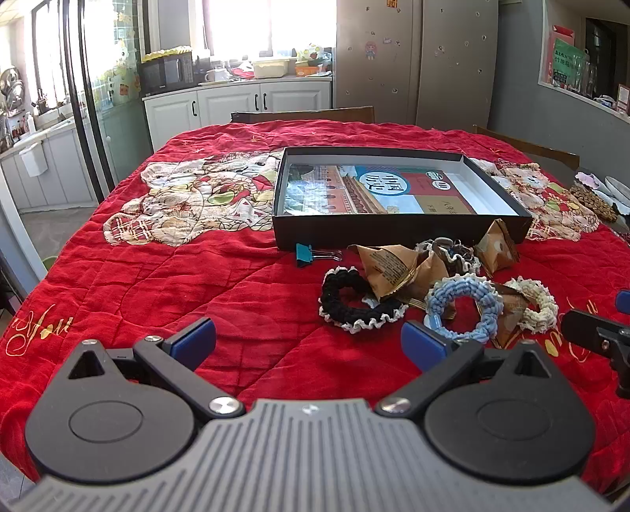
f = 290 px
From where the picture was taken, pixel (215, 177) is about 465 millimeters away.
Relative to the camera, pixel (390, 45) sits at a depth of 1188 millimeters.
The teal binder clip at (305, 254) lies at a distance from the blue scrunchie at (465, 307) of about 164 millimeters.
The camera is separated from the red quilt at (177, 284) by 269 millimeters.
